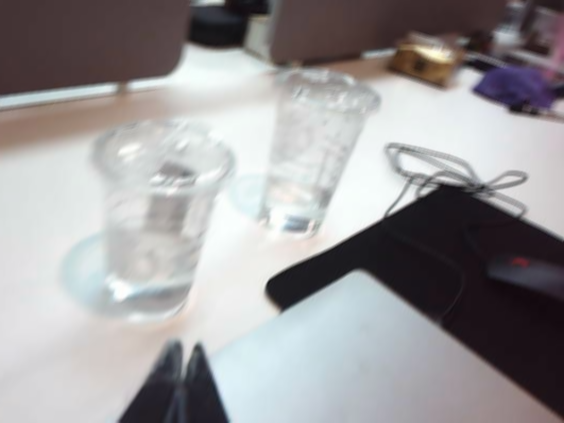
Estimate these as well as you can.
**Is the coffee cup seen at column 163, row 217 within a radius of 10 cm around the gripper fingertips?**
No

